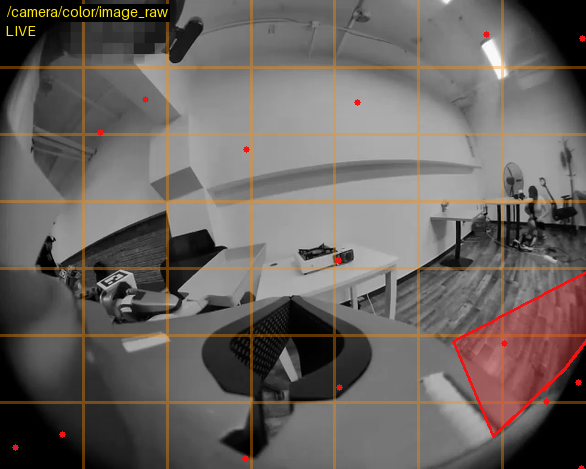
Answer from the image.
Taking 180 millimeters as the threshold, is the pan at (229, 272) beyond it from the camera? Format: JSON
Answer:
{"result": true}
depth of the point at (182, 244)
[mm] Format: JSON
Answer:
{"result_mm": 821}
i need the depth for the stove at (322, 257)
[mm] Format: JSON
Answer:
{"result_mm": 780}
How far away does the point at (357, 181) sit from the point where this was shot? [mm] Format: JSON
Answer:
{"result_mm": 1338}
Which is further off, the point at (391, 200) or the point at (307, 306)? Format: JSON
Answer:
{"result": "point at (391, 200)"}
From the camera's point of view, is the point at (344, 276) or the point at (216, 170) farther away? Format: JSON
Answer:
{"result": "point at (216, 170)"}
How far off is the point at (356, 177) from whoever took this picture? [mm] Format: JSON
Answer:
{"result_mm": 1335}
